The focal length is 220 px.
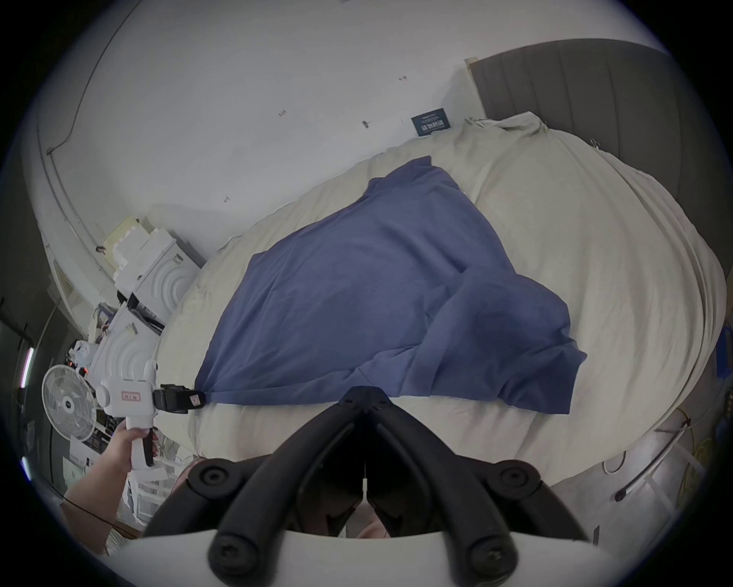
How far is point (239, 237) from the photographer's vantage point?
1154 millimetres

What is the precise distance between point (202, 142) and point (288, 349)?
1.43 meters

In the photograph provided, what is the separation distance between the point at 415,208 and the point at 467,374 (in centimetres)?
30.1

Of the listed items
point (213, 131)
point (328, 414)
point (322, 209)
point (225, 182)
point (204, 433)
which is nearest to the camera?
point (328, 414)

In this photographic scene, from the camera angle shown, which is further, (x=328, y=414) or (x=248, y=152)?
(x=248, y=152)

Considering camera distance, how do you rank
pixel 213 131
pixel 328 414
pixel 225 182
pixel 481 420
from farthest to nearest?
pixel 225 182
pixel 213 131
pixel 481 420
pixel 328 414

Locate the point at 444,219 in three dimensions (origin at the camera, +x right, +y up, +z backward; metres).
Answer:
(0.119, 0.113, -0.306)

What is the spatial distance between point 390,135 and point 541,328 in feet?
3.70

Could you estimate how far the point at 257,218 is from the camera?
1.26 metres

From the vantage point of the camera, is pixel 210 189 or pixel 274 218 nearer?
pixel 274 218

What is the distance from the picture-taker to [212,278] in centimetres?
86.8

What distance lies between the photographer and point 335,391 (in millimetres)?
229

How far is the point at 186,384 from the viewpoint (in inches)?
16.01

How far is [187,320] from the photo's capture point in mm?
711

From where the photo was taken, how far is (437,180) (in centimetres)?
38.8

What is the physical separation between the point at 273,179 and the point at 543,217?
50.70 inches

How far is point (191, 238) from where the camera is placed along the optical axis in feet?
4.45

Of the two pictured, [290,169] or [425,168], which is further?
[290,169]

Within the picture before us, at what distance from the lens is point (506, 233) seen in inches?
10.08

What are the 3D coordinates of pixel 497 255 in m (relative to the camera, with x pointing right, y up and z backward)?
(0.156, 0.046, -0.227)

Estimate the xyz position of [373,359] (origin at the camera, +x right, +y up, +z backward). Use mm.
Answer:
(8, -73, -237)

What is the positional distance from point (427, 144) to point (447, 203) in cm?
54.9

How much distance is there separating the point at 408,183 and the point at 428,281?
1.010 feet
